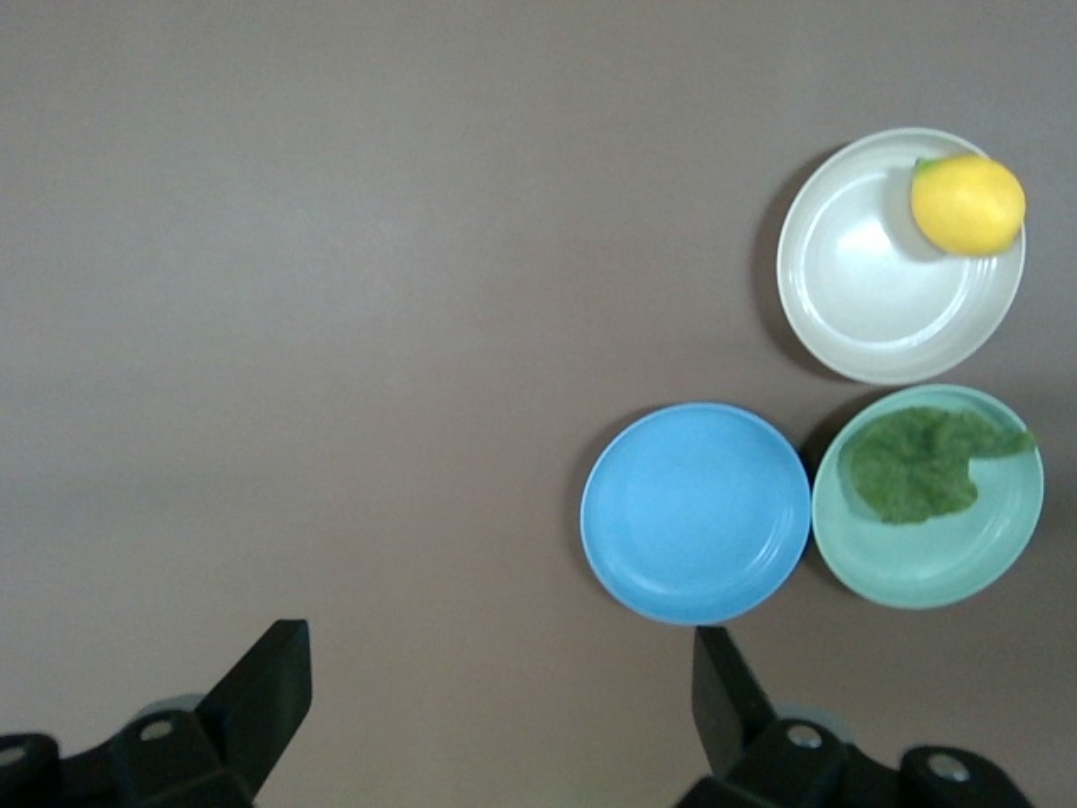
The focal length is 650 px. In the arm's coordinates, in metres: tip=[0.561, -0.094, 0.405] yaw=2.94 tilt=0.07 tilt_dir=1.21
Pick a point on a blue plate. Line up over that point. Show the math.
Blue plate: at (694, 514)
Going straight down, the gripper lands at: (537, 411)
Error right in the image ~ 0.136 m
Error up in the image ~ -0.094 m
Image right, in the arm's axes = (cos(yaw), sin(yaw)) = (cos(2.94), sin(2.94)) = (-0.980, 0.200)
Image up, in the arm's axes = (-sin(yaw), cos(yaw)) = (-0.200, -0.980)
Move = error right * image right + error up * image up = 0.136 * (-0.980, 0.200) + (-0.094) * (-0.200, -0.980) = (-0.114, 0.119) m
Goal = tip + move = (0.561, -0.094) + (-0.114, 0.119) = (0.447, 0.025) m
Length of the move = sqrt((-0.114)**2 + 0.119**2) = 0.165 m
Lined up already (within 0.02 m)? 0.165 >= 0.02, so no
